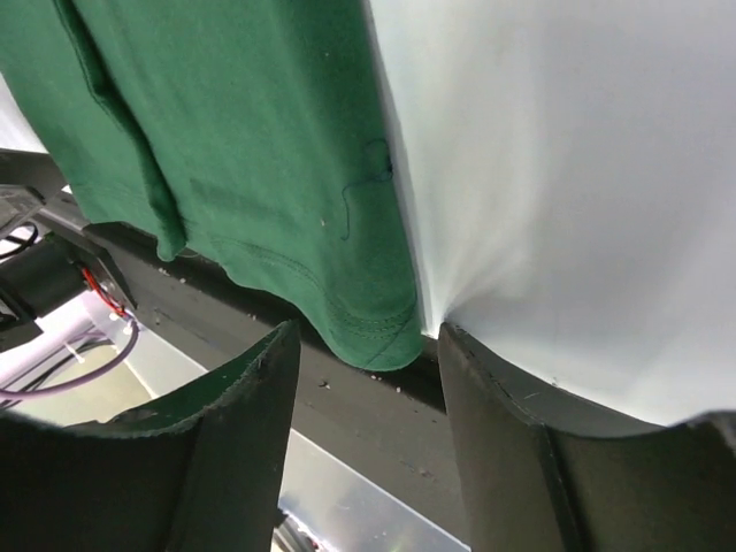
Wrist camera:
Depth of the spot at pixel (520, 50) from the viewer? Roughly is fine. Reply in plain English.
About 85 mm.
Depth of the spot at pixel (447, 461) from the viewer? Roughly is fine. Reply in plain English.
About 206 mm.
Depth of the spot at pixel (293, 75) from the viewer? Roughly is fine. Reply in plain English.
About 111 mm.
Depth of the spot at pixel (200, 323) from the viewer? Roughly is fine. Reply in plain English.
About 336 mm.
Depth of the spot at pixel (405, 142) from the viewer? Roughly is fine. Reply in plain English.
About 116 mm.
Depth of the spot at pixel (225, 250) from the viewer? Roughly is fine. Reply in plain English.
About 204 mm.
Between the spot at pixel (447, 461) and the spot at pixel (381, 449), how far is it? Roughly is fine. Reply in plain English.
53 mm or so.
